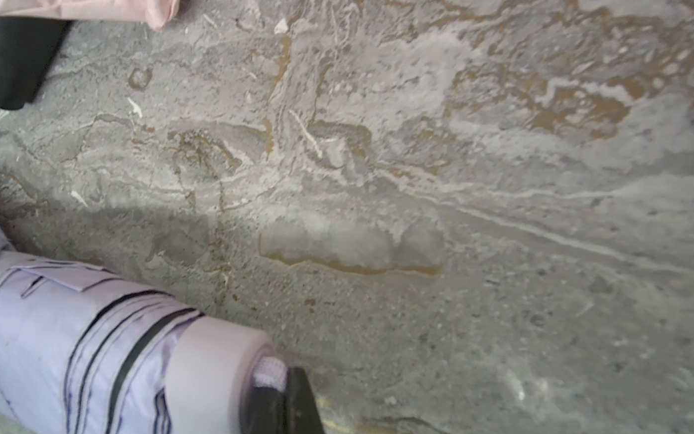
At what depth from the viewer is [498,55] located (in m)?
0.123

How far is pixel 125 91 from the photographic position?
0.151m

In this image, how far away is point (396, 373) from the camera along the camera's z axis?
0.128m

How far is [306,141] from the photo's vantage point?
0.441 feet

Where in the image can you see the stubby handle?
(211,386)

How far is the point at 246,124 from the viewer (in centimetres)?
13.9

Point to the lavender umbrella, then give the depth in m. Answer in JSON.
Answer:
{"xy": [61, 349], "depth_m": 0.100}

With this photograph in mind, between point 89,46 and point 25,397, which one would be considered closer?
point 25,397

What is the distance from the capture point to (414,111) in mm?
128

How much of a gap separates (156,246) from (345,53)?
4.60 inches

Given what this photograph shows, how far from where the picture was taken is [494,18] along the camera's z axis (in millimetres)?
124

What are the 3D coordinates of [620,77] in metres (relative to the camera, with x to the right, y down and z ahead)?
(0.082, -0.041, 0.118)

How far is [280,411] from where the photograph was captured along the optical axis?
77 millimetres

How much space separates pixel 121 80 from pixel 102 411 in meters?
0.140

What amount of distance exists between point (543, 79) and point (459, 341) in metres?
0.086

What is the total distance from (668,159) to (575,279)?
0.041 m

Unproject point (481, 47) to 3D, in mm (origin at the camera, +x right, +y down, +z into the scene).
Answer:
(46, -55, 124)

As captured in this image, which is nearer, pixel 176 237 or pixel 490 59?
pixel 490 59
